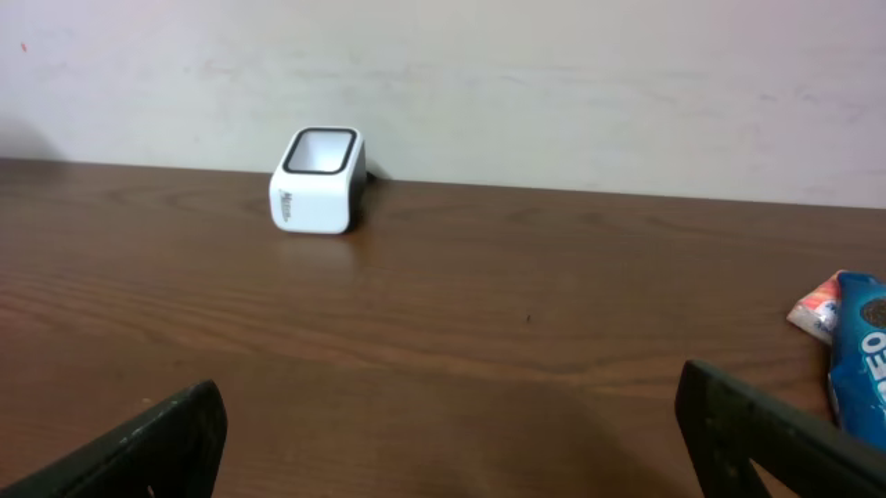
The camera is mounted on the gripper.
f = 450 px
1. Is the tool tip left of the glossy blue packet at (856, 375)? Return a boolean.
True
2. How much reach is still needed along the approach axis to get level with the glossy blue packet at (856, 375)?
Approx. 15.9 cm
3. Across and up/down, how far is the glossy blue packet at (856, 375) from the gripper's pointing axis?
27.0 cm right / 12.5 cm down
